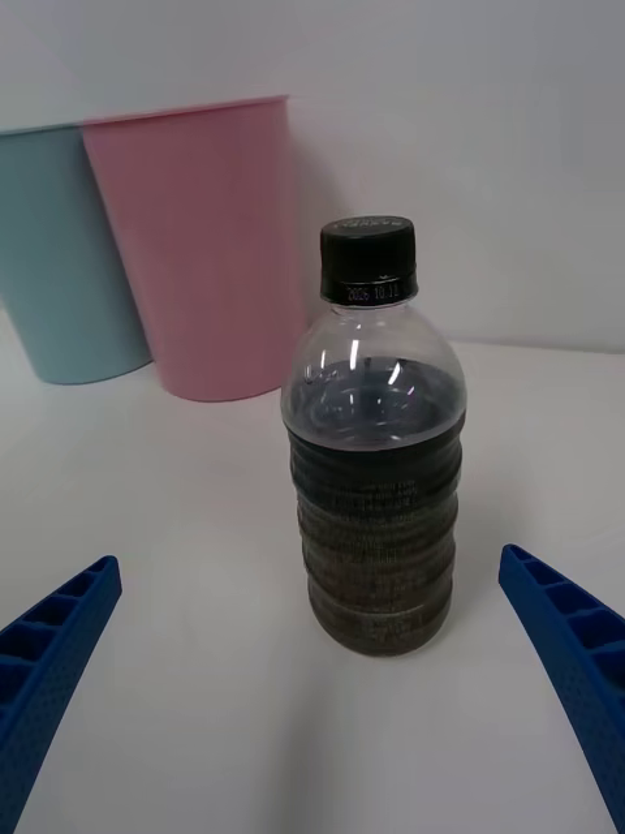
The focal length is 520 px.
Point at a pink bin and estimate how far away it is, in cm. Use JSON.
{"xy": [205, 230], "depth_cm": 36.8}
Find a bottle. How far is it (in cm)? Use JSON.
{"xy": [374, 418], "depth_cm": 16.7}
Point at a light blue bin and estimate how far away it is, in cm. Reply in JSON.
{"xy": [61, 274], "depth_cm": 44.5}
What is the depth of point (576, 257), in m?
0.426
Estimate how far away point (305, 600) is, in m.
0.262
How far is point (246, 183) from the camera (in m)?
0.362
